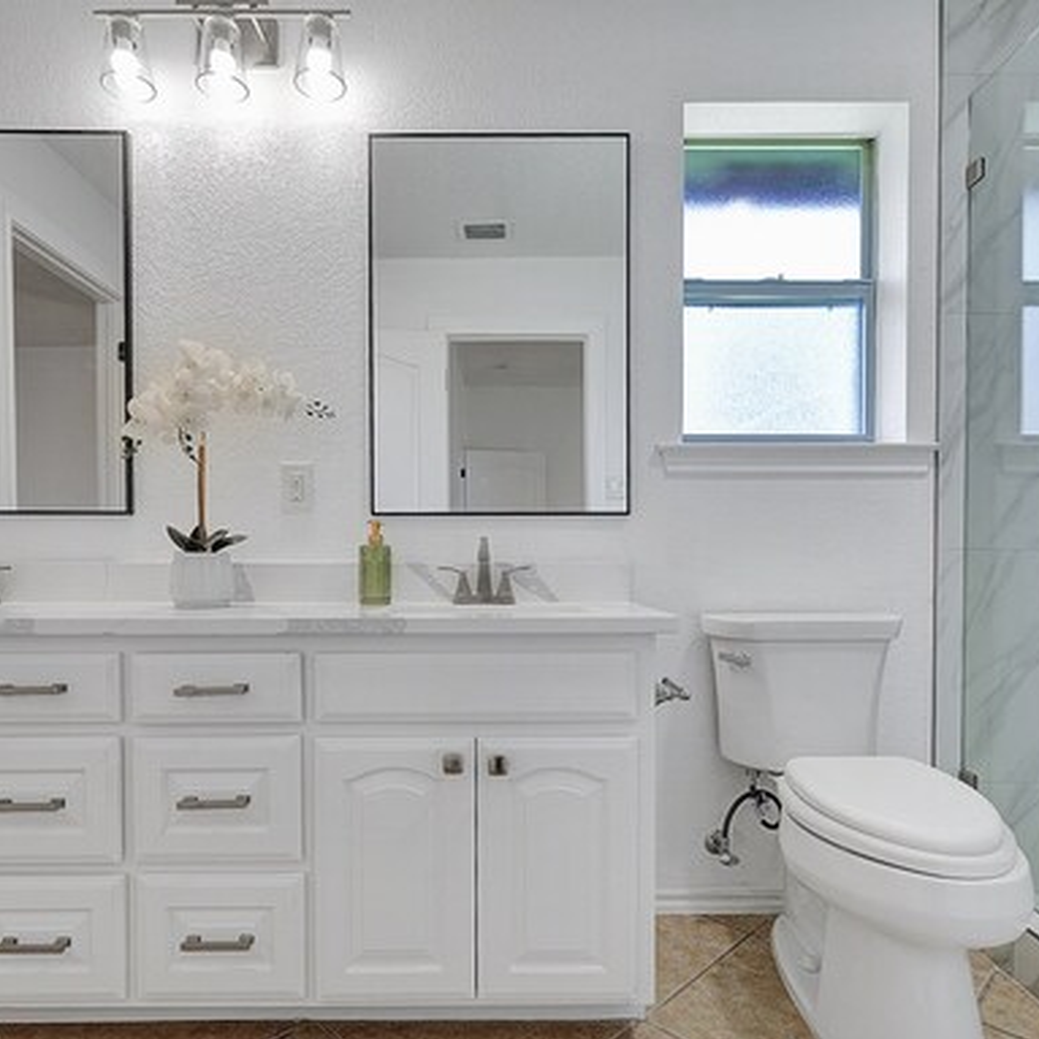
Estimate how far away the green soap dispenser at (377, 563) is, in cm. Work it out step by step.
Endpoints: (375, 519), (374, 608)
Physical span ≈ 19.8 cm
Span in pixels = √((375 − 374)² + (608 − 519)²) = 89 px
Focal length ≈ 730 px
Distance = focal length × physical span ÷ span in pixels = 730 × 19.8 ÷ 89 = 162.4 cm
